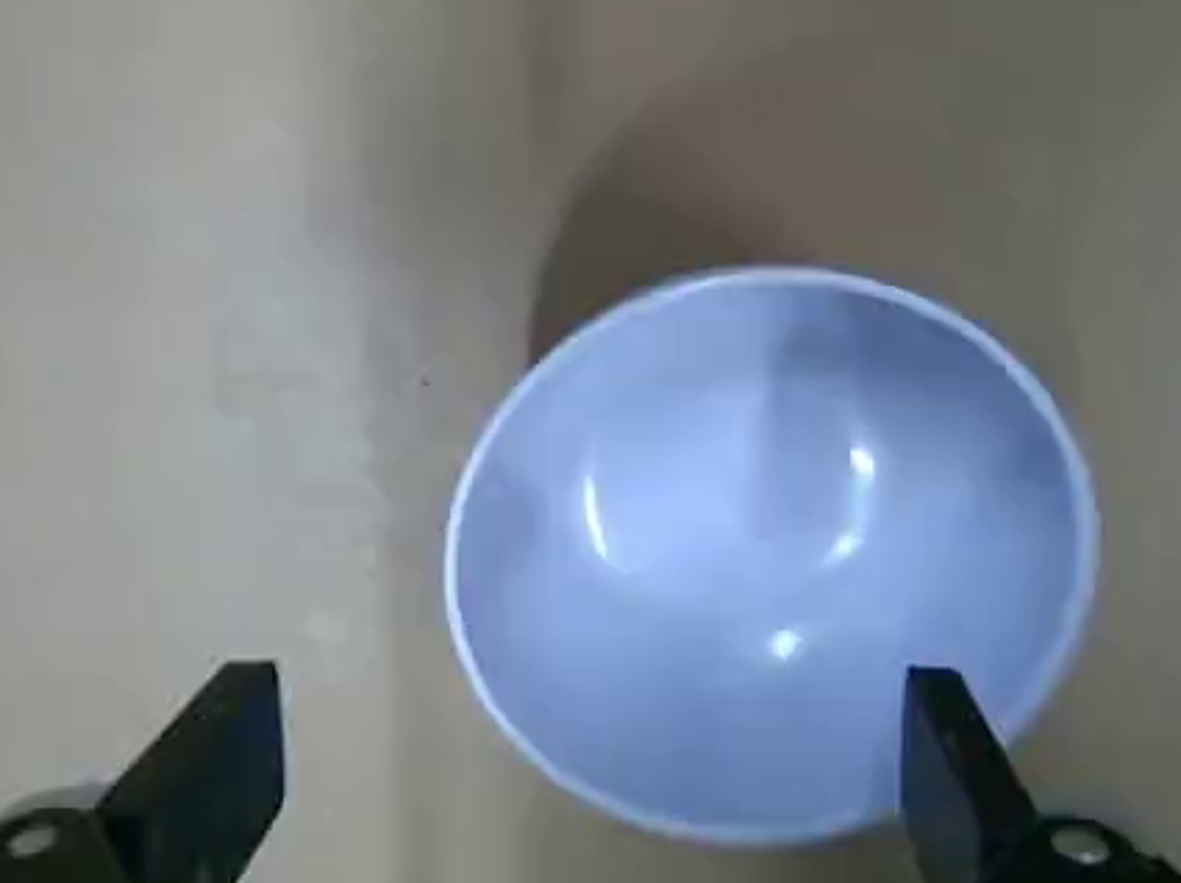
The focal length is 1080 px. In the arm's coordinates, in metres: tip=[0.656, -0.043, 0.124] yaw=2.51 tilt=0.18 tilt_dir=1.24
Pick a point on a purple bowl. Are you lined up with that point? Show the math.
Purple bowl: at (768, 548)
Spot straight below the gripper: (603, 412)
Offset right in the image ≈ 0.041 m
Offset up in the image ≈ -0.041 m
Image right, in the arm's axes = (cos(yaw), sin(yaw)) = (cos(2.51), sin(2.51)) = (-0.807, 0.590)
Image up, in the arm's axes = (-sin(yaw), cos(yaw)) = (-0.590, -0.807)
Move = offset right * image right + offset up * image up = 0.041 * (-0.807, 0.590) + (-0.041) * (-0.590, -0.807) = (-0.009, 0.057) m
Target = tip + move = (0.656, -0.043) + (-0.009, 0.057) = (0.647, 0.014) m
Length of the move = sqrt((-0.009)^2 + 0.057^2) = 0.058 m
Lined up (within 0.02 m)? 0.058 >= 0.02, so no
